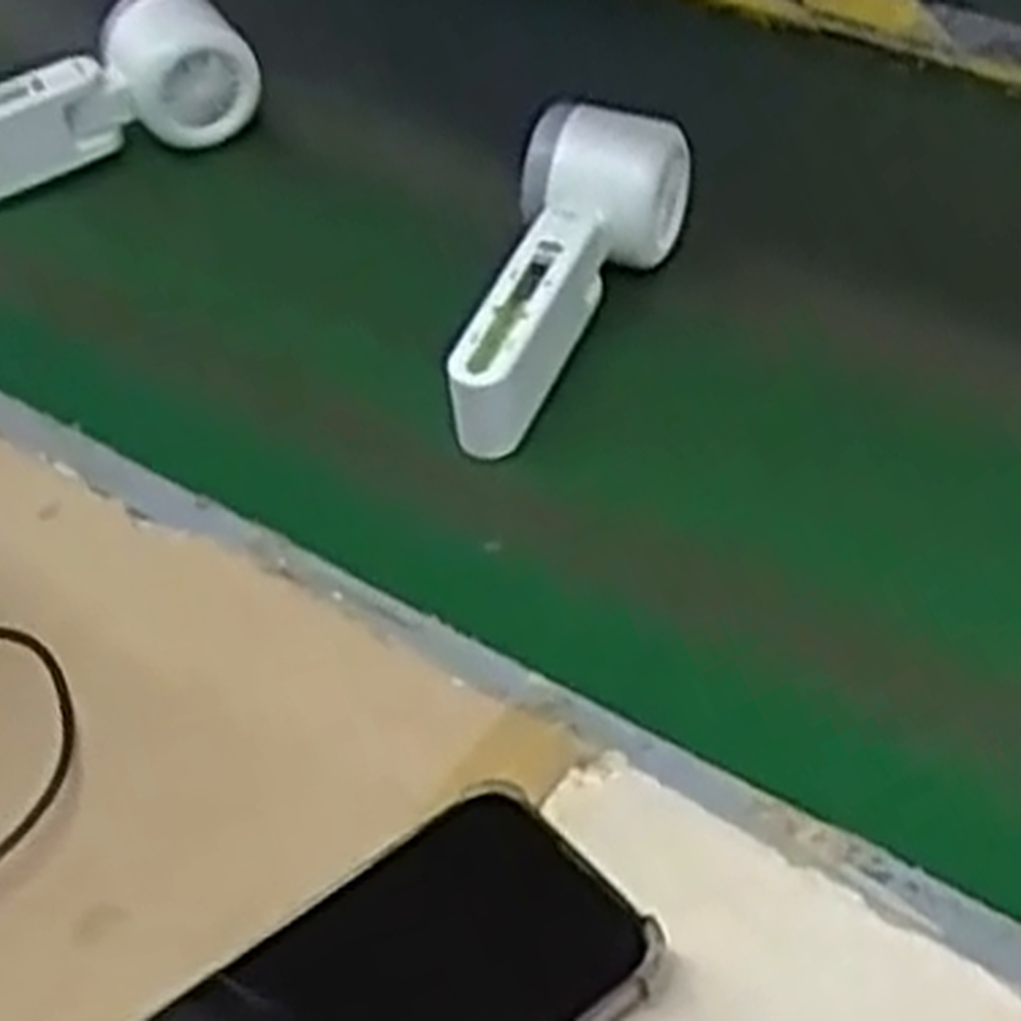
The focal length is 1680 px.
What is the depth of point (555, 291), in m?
0.593
